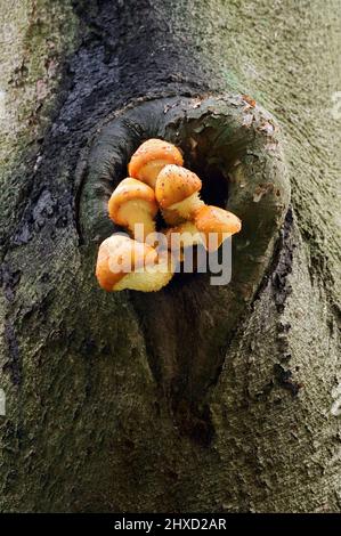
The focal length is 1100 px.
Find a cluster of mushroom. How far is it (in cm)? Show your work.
Pixel: (141, 212)
Edge pixels: (123, 289), (181, 154)
Apparent size = sqrt((181 - 123)^2 + (289 - 154)^2) = 147 px
Physical size: about 11.6 cm
Distance from the camera = focal length * physical size / apparent size = 1100 * 11.6 / 147 = 86.8 cm
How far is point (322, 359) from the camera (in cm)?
96.1
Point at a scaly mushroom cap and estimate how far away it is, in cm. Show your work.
Pixel: (131, 266)
Edge pixels: (97, 259), (172, 274)
Apparent size = sqrt((172 - 97)^2 + (274 - 259)^2) = 76 px
Physical size: about 6.0 cm
Distance from the camera = focal length * physical size / apparent size = 1100 * 6.0 / 76 = 86.8 cm
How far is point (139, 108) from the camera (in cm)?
93.0
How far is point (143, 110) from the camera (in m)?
0.93
